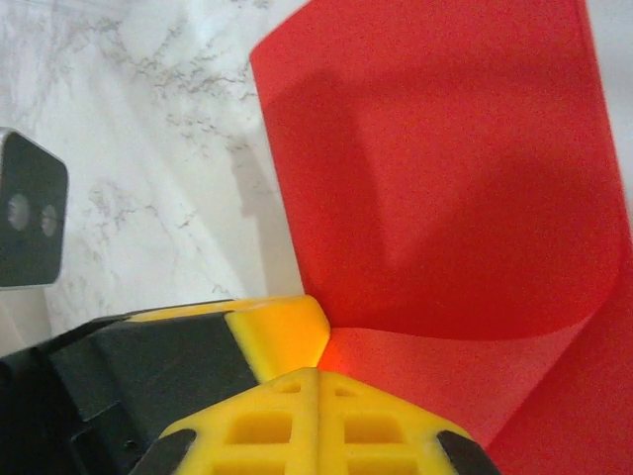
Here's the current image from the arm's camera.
- What's the distance from my viewpoint to the spot at pixel (596, 30)? Reply in plain English.
- The camera depth at the spot at pixel (596, 30) is 0.074 metres.
- What's the distance from my viewpoint to the spot at pixel (209, 151)? Reply in plain English.
- The camera depth at the spot at pixel (209, 151) is 0.178 metres.
- What's the distance from my viewpoint to the spot at pixel (428, 283)? Reply in plain English.
- The camera depth at the spot at pixel (428, 283) is 0.108 metres.
- What's the distance from my viewpoint to the spot at pixel (423, 198)? Reply in plain English.
- The camera depth at the spot at pixel (423, 198) is 0.105 metres.
- What's the distance from my viewpoint to the spot at pixel (451, 186)? Reply in plain English.
- The camera depth at the spot at pixel (451, 186) is 0.099 metres.
- What's the distance from my viewpoint to the spot at pixel (472, 23)? Reply in plain English.
- The camera depth at the spot at pixel (472, 23) is 0.089 metres.
- Where along the depth axis is the spot at pixel (9, 231), counting from the camera? Reply in plain English.
- The spot at pixel (9, 231) is at a depth of 0.107 metres.
